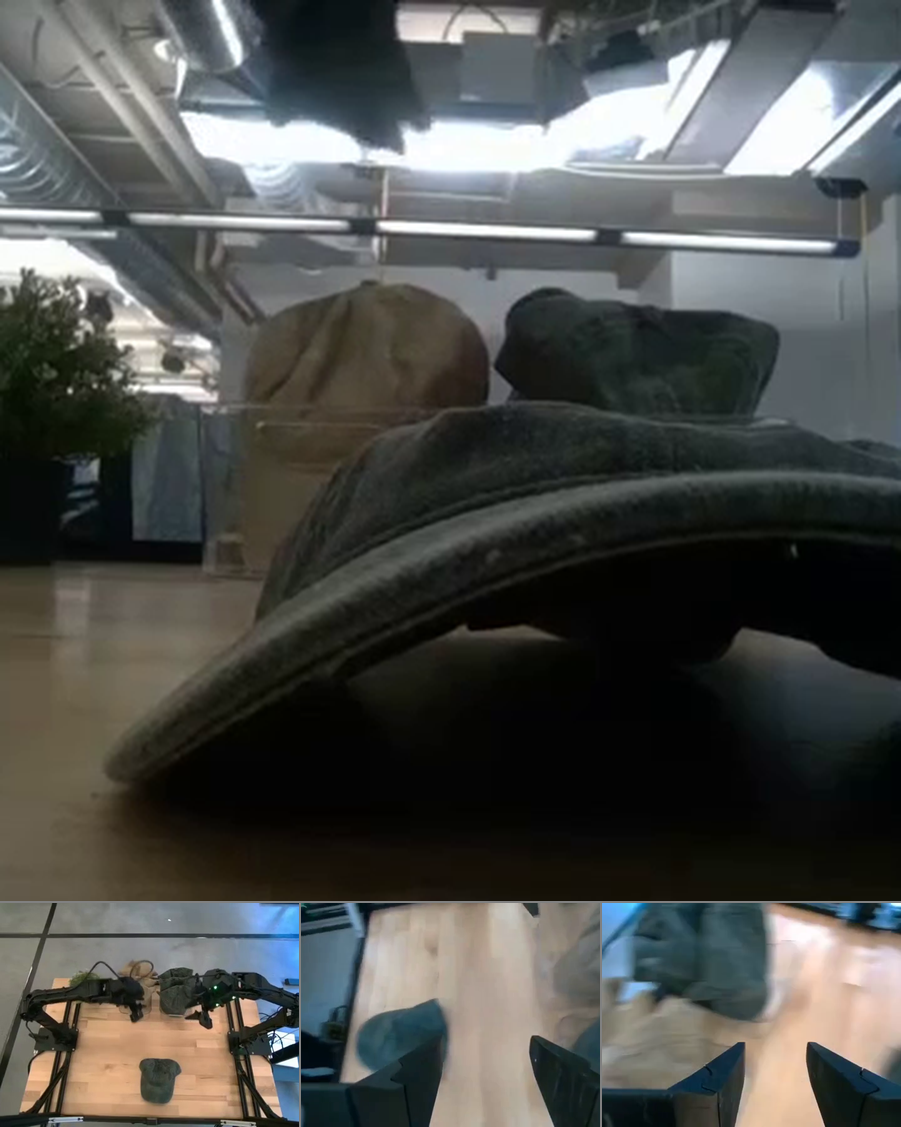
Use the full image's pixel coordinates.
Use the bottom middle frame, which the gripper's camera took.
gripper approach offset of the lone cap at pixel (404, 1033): 30.5 centimetres
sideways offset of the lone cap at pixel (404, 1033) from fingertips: 15.2 centimetres to the left
